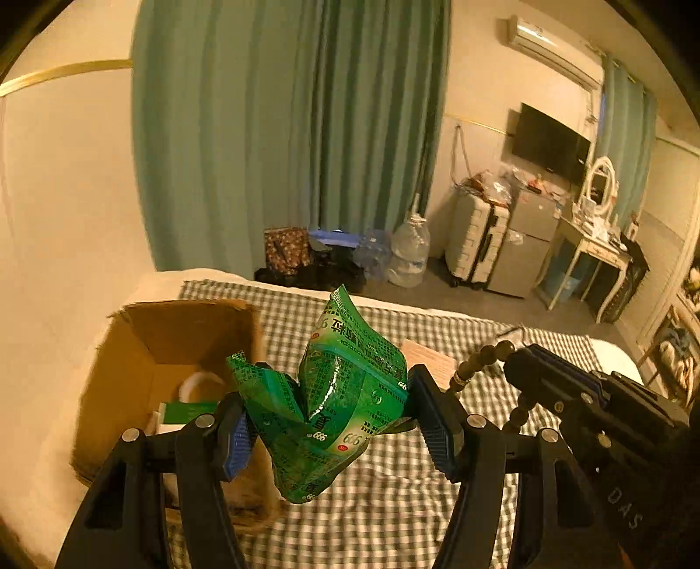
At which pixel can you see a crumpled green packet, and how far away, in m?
(337,407), 0.082 m

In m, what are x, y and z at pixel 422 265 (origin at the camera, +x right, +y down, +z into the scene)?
(0.509, -0.210, 1.599)

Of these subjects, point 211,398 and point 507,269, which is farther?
point 507,269

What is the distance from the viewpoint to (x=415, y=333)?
506 millimetres

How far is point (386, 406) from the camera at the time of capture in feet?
0.30

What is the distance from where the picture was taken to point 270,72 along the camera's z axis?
0.90 meters

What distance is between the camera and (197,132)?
0.64 m

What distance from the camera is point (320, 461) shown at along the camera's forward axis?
0.08 metres

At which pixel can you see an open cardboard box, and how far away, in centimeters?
(145, 350), 34.9 centimeters

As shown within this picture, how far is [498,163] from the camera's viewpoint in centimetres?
150.4

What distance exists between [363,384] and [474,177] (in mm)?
1950

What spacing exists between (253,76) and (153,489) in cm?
126.4

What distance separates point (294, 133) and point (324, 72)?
0.55m

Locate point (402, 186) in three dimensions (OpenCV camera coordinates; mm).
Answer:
(465, -841, 1842)

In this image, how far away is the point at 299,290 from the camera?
581 mm

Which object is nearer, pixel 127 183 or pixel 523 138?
pixel 127 183

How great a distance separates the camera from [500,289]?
5.526ft

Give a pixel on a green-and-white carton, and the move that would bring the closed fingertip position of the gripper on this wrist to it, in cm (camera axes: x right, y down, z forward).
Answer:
[184, 412], offset (-19.1, 10.4, 14.0)

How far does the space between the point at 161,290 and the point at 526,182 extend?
2035 mm
